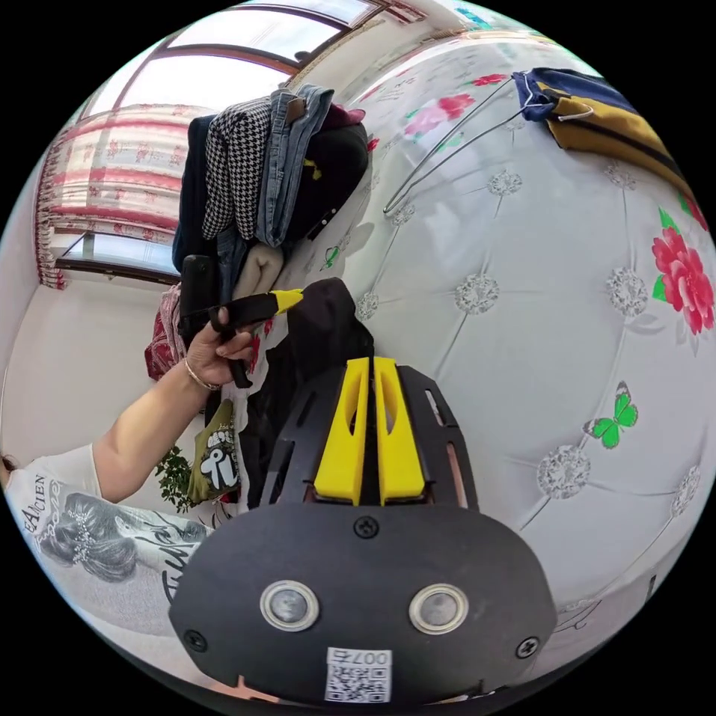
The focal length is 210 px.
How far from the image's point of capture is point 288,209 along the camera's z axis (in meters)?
0.330

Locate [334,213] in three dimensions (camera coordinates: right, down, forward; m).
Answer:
(-0.044, -0.271, 0.342)

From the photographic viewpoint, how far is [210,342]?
207 millimetres

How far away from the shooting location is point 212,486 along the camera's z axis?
548 mm

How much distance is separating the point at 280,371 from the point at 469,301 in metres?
0.318

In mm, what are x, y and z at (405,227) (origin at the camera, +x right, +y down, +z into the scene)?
(52, -142, 201)

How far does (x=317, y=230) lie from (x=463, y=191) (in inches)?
11.88

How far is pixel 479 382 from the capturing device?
0.127m

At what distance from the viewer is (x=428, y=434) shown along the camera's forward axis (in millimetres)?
73

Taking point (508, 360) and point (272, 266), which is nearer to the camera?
point (508, 360)

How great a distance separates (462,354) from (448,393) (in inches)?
1.18

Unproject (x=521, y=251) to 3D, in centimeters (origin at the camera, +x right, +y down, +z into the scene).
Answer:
(11.6, -7.7, 11.2)

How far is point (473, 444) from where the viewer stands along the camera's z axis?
120 mm

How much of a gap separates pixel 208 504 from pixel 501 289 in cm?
176.4

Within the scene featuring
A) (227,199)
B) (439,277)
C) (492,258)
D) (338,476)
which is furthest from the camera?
(227,199)

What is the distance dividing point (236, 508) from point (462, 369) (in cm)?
98.4

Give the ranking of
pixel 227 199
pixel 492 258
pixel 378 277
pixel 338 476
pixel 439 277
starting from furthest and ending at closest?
pixel 227 199 > pixel 378 277 > pixel 439 277 > pixel 492 258 > pixel 338 476

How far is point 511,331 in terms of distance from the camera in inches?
4.55

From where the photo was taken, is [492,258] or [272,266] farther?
[272,266]

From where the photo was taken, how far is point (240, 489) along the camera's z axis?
1.985ft

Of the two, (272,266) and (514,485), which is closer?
(514,485)

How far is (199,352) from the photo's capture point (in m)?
0.210
